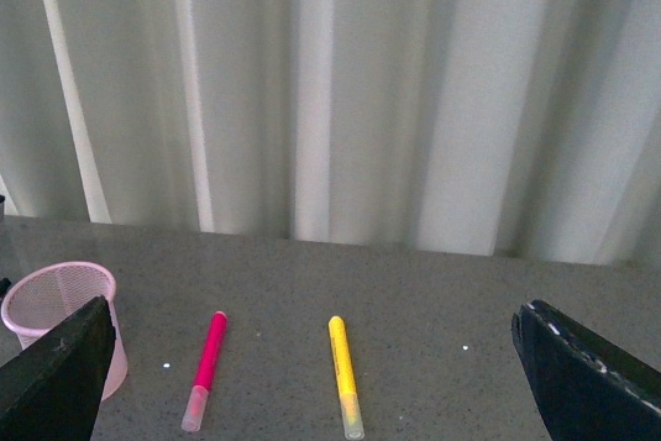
**Question:** Counting pixel columns from the left edge, does the cup come after the middle column?
Options: yes | no
**Answer:** no

**Question:** I want a half-size crop that includes the cup. Which half do I discard, left or right?
Options: left | right
**Answer:** right

